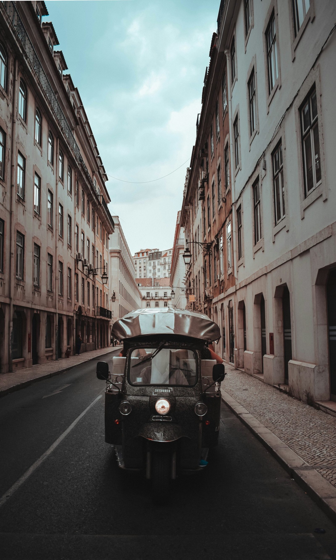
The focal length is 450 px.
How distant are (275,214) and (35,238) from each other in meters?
15.0

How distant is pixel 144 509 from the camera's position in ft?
14.7

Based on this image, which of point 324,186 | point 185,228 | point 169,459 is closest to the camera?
point 169,459

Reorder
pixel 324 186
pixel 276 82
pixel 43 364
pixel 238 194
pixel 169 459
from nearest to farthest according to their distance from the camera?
pixel 169 459 < pixel 324 186 < pixel 276 82 < pixel 238 194 < pixel 43 364

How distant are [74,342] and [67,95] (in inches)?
713

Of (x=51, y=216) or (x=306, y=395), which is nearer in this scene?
(x=306, y=395)

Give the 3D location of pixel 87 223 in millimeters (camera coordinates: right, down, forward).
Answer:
(-7668, -5392, 42656)

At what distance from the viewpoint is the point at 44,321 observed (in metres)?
25.7

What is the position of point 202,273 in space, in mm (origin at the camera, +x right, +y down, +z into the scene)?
(2728, -537, 35719)

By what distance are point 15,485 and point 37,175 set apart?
22531mm

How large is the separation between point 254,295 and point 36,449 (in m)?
11.1

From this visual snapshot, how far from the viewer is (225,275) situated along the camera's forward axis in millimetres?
23516

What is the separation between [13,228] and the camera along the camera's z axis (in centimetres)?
2055

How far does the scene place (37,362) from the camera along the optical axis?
81.8 ft

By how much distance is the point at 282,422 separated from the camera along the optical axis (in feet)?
26.3

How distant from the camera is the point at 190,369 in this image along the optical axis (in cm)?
555

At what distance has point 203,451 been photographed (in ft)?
18.4

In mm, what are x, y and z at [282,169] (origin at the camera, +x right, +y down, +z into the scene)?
(3300, -3194, 12922)

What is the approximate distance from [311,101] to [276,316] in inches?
238

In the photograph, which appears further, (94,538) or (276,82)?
(276,82)

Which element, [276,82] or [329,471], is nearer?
[329,471]

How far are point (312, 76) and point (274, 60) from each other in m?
4.17

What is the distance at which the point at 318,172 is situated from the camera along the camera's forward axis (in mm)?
9812
